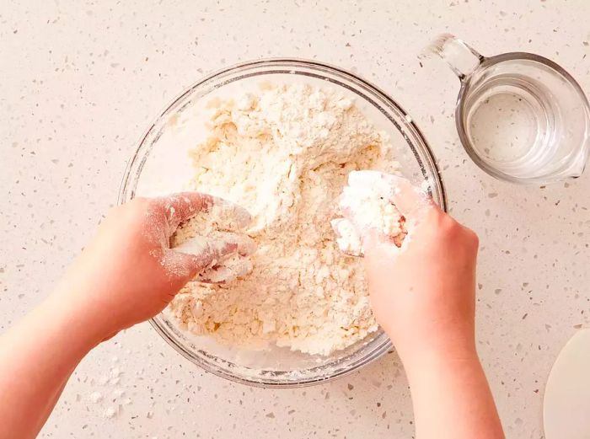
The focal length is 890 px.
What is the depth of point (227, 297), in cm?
67.6
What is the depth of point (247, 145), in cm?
68.5
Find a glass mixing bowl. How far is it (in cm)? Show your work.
Location: (174, 173)
Endpoints: (263, 385), (270, 59)
Apparent size = sqrt((270 - 263)**2 + (385 - 59)**2) = 326 px
True size ~ 26.0 cm
Distance = focal length * true size / apparent size = 890 * 26.0 / 326 = 71.0 cm
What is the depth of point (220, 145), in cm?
69.6
